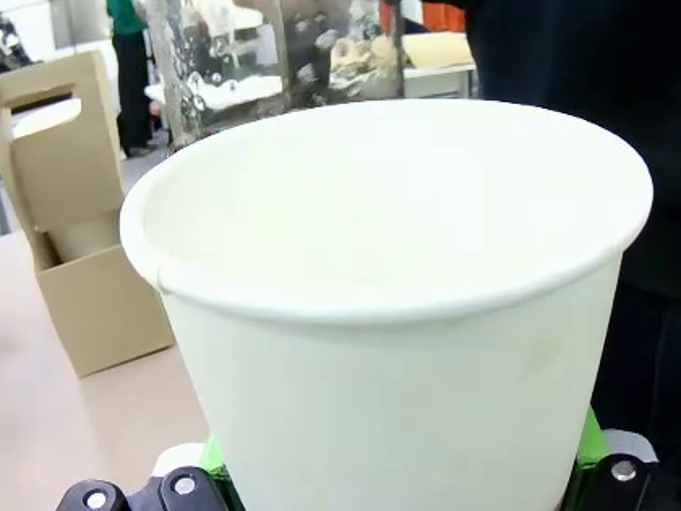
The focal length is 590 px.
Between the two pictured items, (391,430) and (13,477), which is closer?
(391,430)

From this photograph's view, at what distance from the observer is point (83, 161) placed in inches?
17.82

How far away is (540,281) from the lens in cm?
6.0

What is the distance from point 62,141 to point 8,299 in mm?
215

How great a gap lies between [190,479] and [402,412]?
54mm

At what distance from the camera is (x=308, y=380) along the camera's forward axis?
0.067m

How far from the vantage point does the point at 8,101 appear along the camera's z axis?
15.56 inches

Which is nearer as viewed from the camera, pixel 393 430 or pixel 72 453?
pixel 393 430

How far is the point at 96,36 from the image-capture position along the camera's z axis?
5.465 metres

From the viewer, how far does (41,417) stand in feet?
1.233

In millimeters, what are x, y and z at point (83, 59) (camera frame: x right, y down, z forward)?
(-204, -152, 419)

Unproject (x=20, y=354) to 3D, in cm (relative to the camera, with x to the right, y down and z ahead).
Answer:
(-27.7, 8.6, 45.5)

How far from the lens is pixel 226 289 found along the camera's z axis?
0.064m

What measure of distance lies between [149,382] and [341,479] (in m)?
0.363

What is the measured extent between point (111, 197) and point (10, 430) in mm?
213

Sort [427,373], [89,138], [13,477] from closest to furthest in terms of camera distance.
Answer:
[427,373], [13,477], [89,138]

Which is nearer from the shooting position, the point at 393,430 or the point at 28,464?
the point at 393,430

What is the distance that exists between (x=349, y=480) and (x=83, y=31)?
6.372 meters

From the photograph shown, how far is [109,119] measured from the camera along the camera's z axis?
0.456 metres

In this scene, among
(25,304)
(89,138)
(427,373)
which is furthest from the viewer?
(25,304)

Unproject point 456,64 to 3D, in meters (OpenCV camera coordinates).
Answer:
(0.333, -0.557, 1.638)

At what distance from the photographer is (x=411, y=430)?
69mm

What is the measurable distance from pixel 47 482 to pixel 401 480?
1.076 feet
